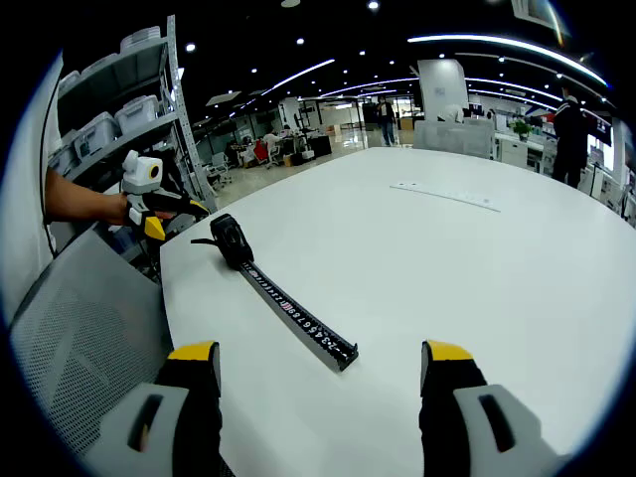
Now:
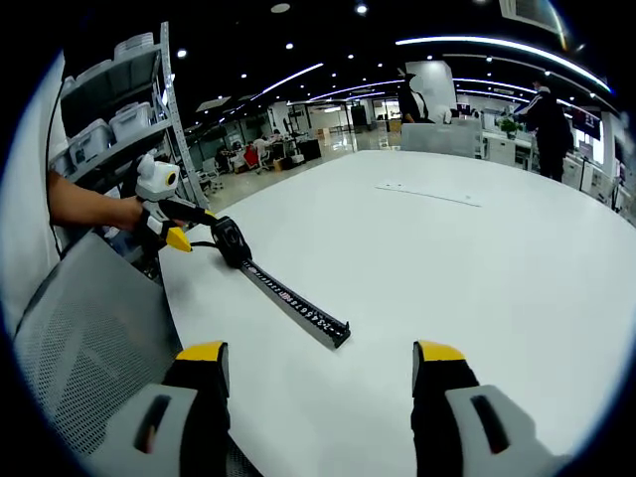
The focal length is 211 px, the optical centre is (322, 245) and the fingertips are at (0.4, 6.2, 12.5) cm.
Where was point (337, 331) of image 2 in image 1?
[344, 352]
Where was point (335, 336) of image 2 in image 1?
[340, 357]
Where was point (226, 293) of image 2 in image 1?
[224, 296]
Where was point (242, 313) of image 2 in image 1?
[240, 320]
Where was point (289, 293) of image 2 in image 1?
[291, 303]
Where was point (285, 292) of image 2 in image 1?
[287, 302]
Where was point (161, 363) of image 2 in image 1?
[154, 367]
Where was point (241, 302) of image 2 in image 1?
[240, 306]
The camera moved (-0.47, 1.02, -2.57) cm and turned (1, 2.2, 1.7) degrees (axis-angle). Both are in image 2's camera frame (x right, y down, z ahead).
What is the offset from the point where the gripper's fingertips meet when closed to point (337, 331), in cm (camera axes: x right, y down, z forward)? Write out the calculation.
Match in image 1: (344, 352)
Lens distortion: too large to triangulate
Depth ≈ 20.5 cm
Right of the camera ≈ 1.6 cm
Down from the camera ≈ 8.9 cm
From the fingertips = (right, down, depth) - fingertips = (1.6, 8.9, 20.5) - (0.4, 6.2, 12.5) = (1.2, 2.7, 8.0) cm
Between the fingers? no
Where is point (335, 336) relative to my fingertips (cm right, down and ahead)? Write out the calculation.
Match in image 1: (340, 357)
Lens distortion: too large to triangulate
Depth ≈ 20.1 cm
Right of the camera ≈ 1.4 cm
Down from the camera ≈ 9.3 cm
From the fingertips = (right, down, depth) - fingertips = (1.4, 9.3, 20.1) - (0.4, 6.2, 12.5) = (1.0, 3.1, 7.6) cm
Between the fingers? no
